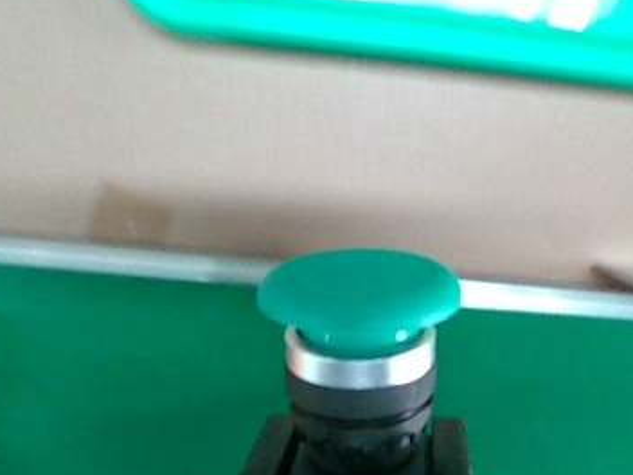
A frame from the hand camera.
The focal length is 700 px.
1. Say whether the green button at pixel (358, 369) is located less than 6 cm from the camera that shot this.
[1] Yes [2] No
[2]
2. how far away is the spot at pixel (123, 367) from the camera in this shot
[1] 21.8 cm [2] 183.2 cm [3] 44.3 cm [4] 90.1 cm
[1]
3. Checking: how far is the spot at pixel (198, 83) from my camera right now?
[1] 13.1 cm [2] 27.2 cm
[2]
4. Can you tell how far the spot at pixel (373, 175) is from the camera?
[1] 27.5 cm [2] 13.8 cm
[1]
5. How far from the camera would you say the spot at pixel (76, 63) is?
[1] 9.8 cm [2] 16.3 cm [3] 27.2 cm [4] 5.9 cm
[3]
6. How far does the spot at pixel (554, 270) lie from the point of view of this shot?
[1] 27.9 cm [2] 52.0 cm
[1]
